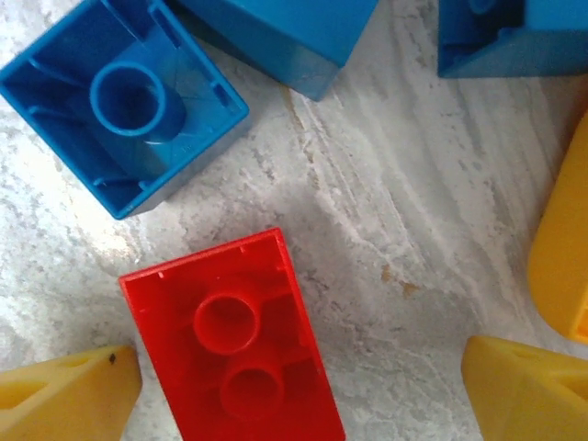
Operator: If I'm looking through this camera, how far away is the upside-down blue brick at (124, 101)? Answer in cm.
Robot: Somewhere near 7.1 centimetres.
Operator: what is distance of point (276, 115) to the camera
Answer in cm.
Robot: Roughly 8.7 centimetres.
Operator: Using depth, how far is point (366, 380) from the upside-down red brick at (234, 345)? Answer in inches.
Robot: Somewhere around 1.8 inches.
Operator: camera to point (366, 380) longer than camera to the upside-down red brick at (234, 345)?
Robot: yes
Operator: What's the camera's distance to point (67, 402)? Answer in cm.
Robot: It's 6.7 centimetres away.
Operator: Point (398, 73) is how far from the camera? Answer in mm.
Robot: Estimated at 88 millimetres.
